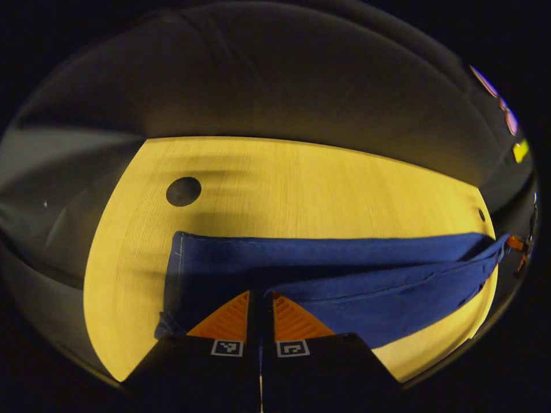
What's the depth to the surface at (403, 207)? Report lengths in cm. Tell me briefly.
The depth of the surface at (403, 207) is 28.3 cm.
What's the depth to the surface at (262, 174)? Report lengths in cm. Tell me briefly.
The depth of the surface at (262, 174) is 29.1 cm.
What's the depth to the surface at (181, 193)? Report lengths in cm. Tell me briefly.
The depth of the surface at (181, 193) is 25.7 cm.
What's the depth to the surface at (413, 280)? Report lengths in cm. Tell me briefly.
The depth of the surface at (413, 280) is 19.5 cm.
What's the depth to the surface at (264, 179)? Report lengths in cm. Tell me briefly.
The depth of the surface at (264, 179) is 28.6 cm.
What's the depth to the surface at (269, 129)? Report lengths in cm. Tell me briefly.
The depth of the surface at (269, 129) is 29.4 cm.
